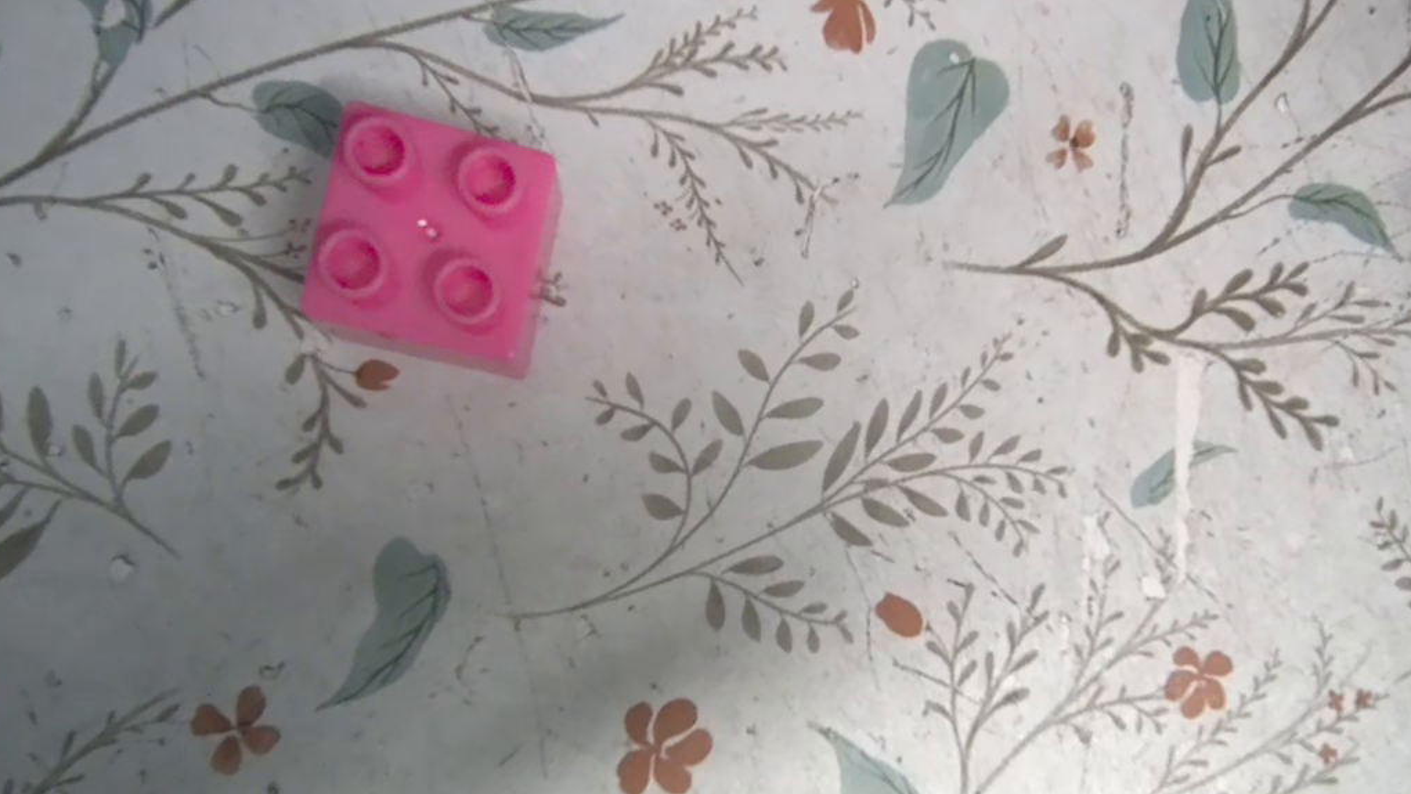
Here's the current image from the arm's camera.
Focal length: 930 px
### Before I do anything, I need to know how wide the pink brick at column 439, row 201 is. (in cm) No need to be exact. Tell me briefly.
I'd estimate 3 centimeters.

